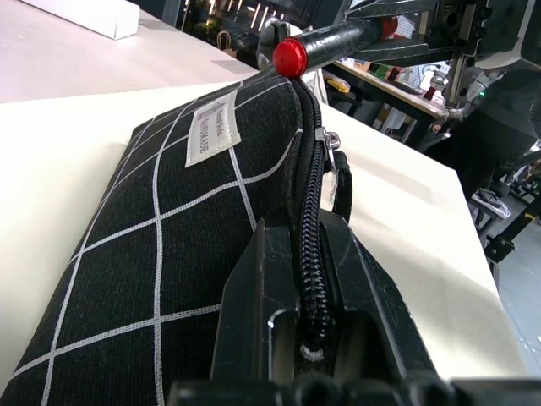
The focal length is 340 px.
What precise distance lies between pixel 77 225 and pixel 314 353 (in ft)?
0.51

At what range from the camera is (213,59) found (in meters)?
0.62

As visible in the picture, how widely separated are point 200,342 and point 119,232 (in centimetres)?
6.7

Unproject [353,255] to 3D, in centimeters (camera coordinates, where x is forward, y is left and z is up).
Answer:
(6.9, -1.8, -1.1)

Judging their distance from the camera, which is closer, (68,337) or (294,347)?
(294,347)

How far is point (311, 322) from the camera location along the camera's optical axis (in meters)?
0.06

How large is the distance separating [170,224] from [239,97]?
7.7cm

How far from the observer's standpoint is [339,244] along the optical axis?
2.78 inches

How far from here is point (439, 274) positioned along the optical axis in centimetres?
28.9

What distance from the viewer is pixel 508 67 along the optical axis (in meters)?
0.21

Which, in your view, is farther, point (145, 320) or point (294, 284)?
point (145, 320)

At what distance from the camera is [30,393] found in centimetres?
10.0

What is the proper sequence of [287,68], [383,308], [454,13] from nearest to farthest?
1. [383,308]
2. [287,68]
3. [454,13]

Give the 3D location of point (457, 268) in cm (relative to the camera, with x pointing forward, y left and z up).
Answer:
(31.2, -17.9, -6.4)

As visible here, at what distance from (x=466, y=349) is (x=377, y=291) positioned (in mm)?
211

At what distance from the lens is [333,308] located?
0.205 ft

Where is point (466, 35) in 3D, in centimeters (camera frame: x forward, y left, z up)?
(20.2, -12.2, 10.4)

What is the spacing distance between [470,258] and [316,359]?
0.34 meters

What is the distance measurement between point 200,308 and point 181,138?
0.327ft

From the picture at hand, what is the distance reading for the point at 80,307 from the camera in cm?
11.7

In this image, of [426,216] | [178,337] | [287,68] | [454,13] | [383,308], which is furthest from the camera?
[426,216]

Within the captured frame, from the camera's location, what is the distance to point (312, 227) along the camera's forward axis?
74 millimetres

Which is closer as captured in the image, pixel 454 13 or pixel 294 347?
pixel 294 347
